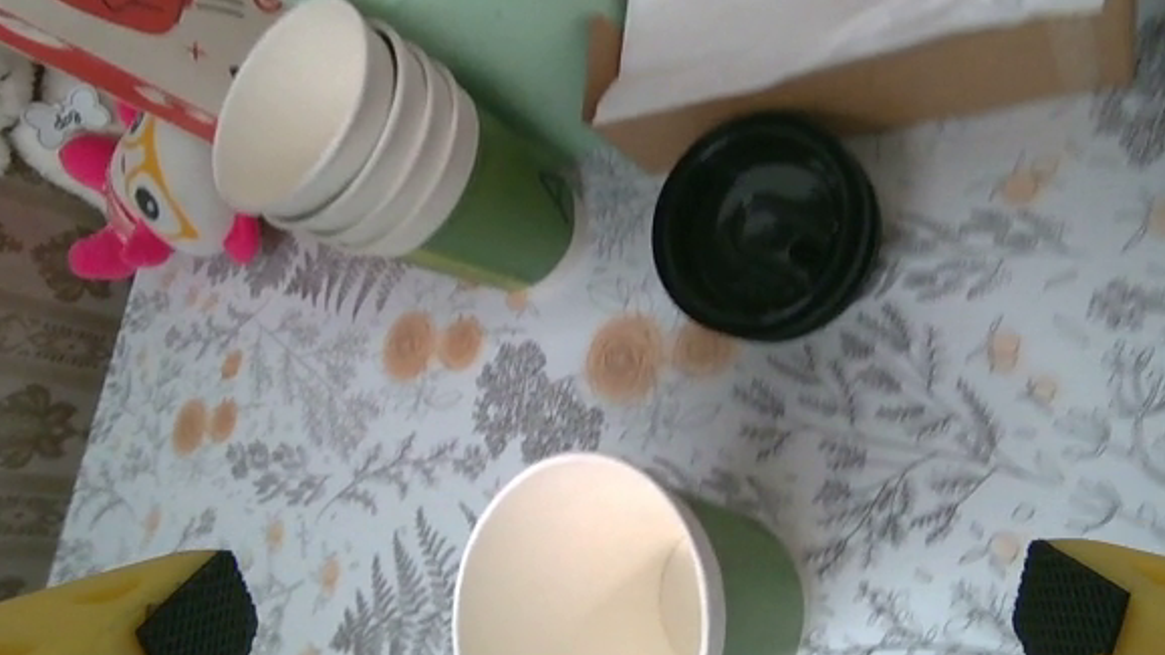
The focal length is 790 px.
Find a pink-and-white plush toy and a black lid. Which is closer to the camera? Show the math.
Pink-and-white plush toy: pixel (152, 172), depth ≈ 51.3 cm
Black lid: pixel (766, 226), depth ≈ 32.0 cm
Comparison: 32.0 < 51.3
Closer: black lid
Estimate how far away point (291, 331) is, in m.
0.515
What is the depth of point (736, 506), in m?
0.316
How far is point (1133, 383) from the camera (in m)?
0.255
